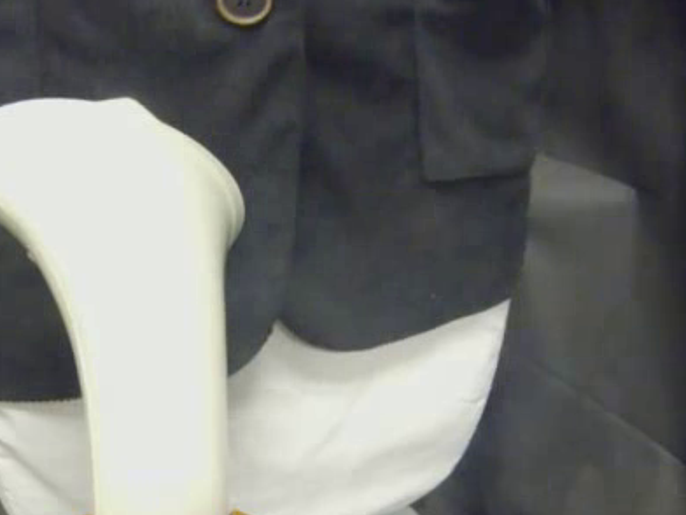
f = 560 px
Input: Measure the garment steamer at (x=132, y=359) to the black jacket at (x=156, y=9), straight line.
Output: 16.5 centimeters
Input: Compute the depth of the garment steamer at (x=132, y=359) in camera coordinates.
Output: 11.8 centimeters
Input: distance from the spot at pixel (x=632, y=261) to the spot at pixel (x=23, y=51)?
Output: 86.5 centimeters
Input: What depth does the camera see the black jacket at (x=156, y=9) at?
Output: 19.9 centimeters
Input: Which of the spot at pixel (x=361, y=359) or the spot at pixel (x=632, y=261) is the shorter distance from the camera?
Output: The spot at pixel (x=361, y=359)
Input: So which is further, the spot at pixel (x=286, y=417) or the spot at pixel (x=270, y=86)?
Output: The spot at pixel (x=286, y=417)
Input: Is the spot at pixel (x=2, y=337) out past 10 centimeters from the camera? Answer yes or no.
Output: Yes
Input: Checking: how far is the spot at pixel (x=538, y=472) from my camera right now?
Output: 100.0 centimeters
